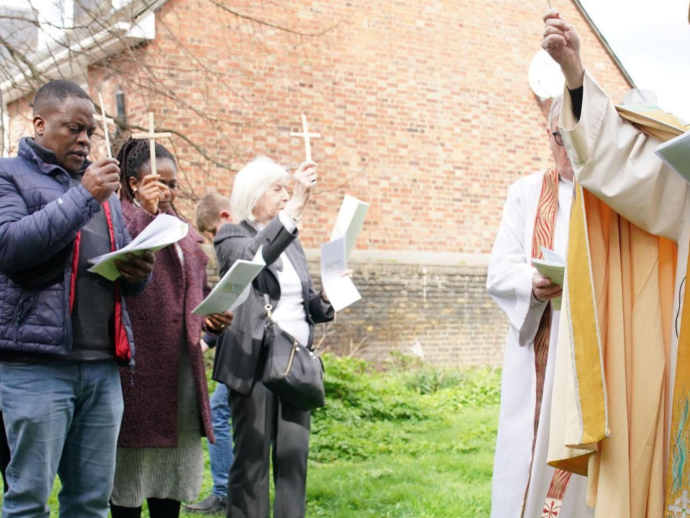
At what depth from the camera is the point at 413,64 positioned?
15.9 m

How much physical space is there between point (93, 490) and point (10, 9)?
27.3 feet

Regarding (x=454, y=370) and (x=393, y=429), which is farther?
(x=454, y=370)

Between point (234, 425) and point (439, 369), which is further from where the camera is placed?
point (439, 369)

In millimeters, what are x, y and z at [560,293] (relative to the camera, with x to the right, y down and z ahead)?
(899, 144, 4062)

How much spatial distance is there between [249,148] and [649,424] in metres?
11.1

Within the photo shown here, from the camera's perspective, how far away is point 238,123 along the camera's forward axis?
1233 cm

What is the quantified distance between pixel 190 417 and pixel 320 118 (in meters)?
10.5

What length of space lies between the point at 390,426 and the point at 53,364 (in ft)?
21.2

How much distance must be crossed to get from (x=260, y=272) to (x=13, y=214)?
149 cm

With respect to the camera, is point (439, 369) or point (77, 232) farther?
point (439, 369)

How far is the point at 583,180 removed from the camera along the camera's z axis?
3.28m

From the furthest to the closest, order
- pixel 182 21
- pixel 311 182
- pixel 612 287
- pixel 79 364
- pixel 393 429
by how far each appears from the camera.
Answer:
pixel 182 21, pixel 393 429, pixel 311 182, pixel 79 364, pixel 612 287

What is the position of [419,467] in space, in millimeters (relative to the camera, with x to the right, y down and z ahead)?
(610, 1700, 8020)

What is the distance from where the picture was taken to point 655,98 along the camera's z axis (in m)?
3.99

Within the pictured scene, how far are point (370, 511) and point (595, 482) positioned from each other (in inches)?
131

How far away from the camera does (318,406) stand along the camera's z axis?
524 cm

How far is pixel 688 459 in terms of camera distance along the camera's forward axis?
10.5ft

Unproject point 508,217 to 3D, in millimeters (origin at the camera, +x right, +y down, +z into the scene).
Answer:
(789, -200, 4718)

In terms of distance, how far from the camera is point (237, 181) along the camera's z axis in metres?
5.52

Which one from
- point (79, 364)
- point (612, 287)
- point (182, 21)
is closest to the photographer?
point (612, 287)

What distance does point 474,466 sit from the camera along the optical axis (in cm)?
779

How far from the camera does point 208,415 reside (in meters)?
4.89
